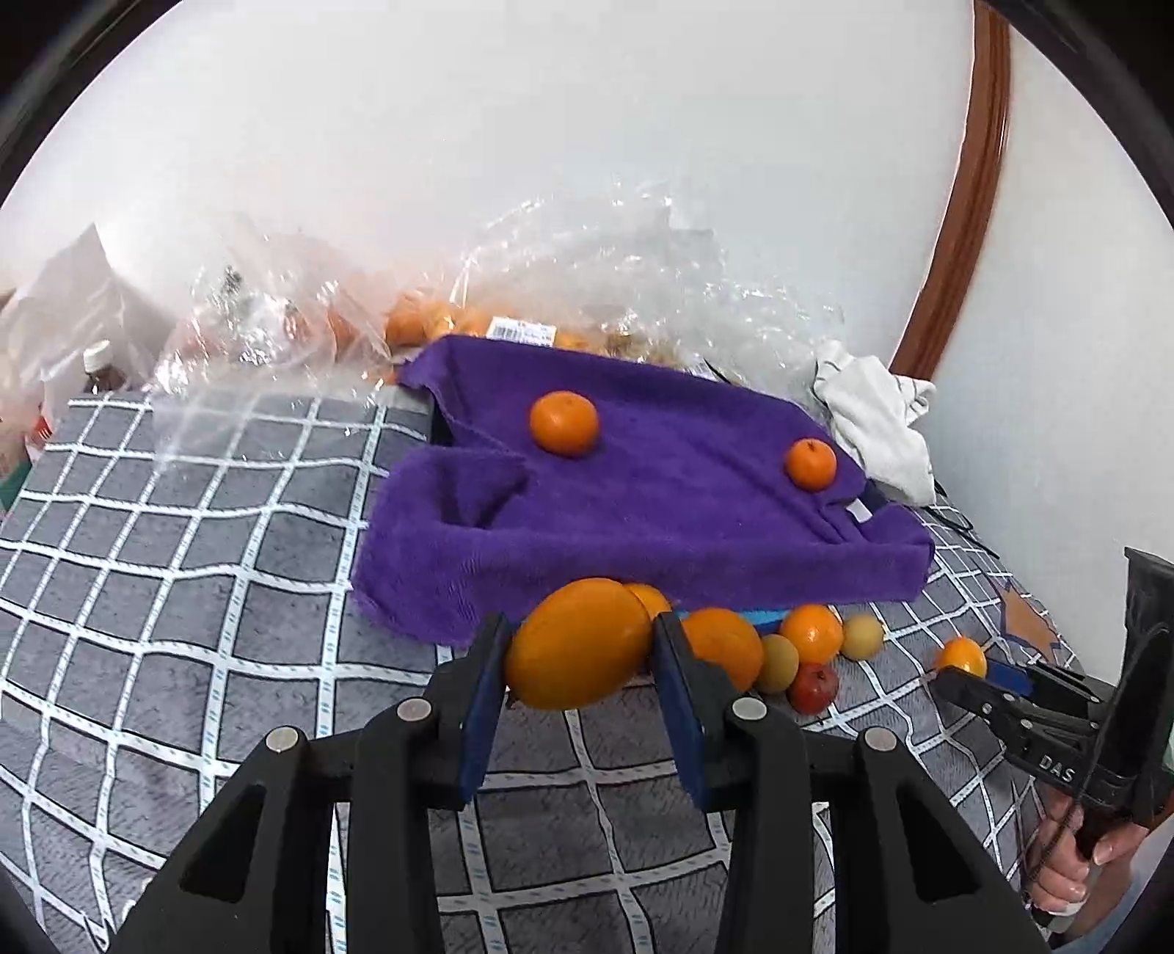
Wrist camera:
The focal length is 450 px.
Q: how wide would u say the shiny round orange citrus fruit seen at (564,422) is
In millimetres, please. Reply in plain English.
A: The shiny round orange citrus fruit seen at (564,422): about 41 mm.
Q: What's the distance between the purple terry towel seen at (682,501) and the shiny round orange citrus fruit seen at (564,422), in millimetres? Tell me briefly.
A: Somewhere around 85 mm.
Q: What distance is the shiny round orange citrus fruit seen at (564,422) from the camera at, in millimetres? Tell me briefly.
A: Around 256 mm.
